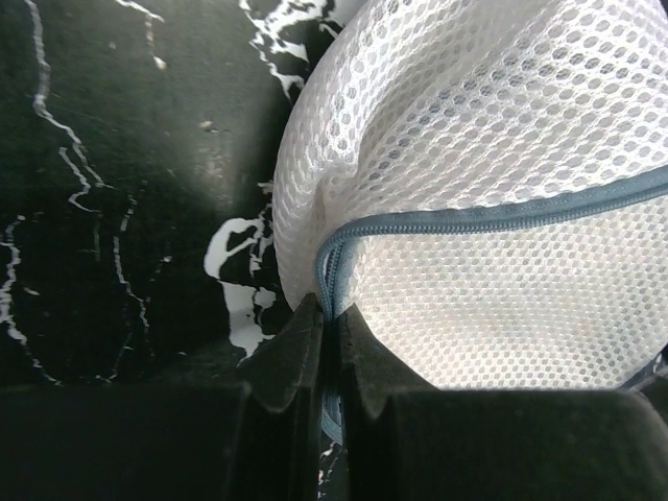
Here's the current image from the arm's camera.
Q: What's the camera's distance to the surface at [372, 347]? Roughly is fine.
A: ~10 centimetres
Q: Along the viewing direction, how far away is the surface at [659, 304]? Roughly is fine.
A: ~17 centimetres
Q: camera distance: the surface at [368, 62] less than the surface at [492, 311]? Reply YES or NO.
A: YES
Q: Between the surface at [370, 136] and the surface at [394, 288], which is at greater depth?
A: the surface at [394, 288]
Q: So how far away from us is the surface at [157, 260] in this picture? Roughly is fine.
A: ~13 centimetres
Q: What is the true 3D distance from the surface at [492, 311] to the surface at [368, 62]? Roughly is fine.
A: ~10 centimetres
